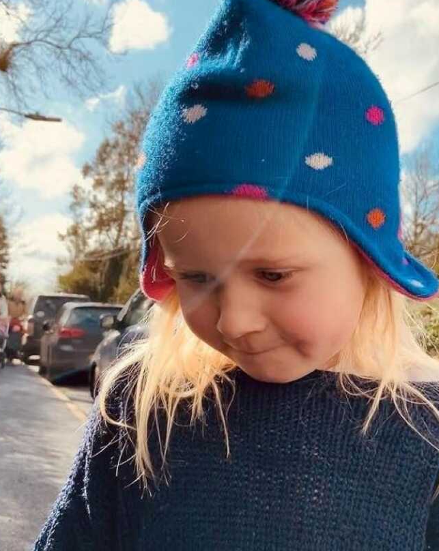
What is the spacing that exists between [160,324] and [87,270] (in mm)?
26975

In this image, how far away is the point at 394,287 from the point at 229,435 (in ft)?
1.24

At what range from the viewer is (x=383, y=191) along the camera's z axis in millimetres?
1146

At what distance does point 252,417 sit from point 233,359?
0.12 metres

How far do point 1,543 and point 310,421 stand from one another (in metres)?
2.45

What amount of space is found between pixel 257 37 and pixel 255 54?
4 centimetres

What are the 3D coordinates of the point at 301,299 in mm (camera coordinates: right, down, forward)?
(125, 36, 1048)

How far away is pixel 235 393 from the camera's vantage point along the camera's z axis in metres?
1.22

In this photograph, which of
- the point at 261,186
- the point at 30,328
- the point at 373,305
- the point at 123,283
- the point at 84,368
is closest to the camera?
the point at 261,186

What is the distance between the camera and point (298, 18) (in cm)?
116

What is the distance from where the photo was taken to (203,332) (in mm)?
1126

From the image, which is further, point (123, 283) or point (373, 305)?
point (123, 283)

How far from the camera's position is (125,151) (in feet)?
59.6

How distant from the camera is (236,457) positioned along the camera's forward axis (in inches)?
45.3

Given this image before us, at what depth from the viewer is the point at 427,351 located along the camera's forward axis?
57.4 inches

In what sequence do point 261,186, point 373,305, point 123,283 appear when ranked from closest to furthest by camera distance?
1. point 261,186
2. point 373,305
3. point 123,283

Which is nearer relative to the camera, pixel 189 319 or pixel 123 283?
pixel 189 319

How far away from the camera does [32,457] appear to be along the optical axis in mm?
4936

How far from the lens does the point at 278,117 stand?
41.5 inches

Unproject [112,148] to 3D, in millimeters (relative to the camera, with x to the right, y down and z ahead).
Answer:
(-3254, -3877, 21086)

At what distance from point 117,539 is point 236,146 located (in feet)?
2.25

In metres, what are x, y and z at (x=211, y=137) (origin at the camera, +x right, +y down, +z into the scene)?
(-0.01, -0.21, 1.07)

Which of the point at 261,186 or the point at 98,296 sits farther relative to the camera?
the point at 98,296
